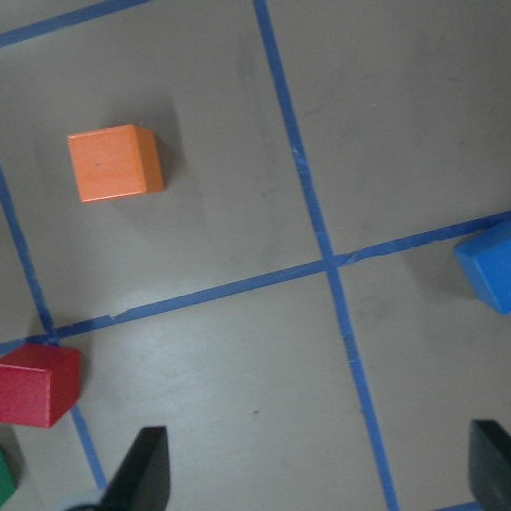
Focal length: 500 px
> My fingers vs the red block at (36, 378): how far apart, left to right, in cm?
Left by 19.8 centimetres.
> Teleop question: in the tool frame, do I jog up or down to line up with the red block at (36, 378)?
Down.
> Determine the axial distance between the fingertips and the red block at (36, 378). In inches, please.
Approximately 8.3 inches.
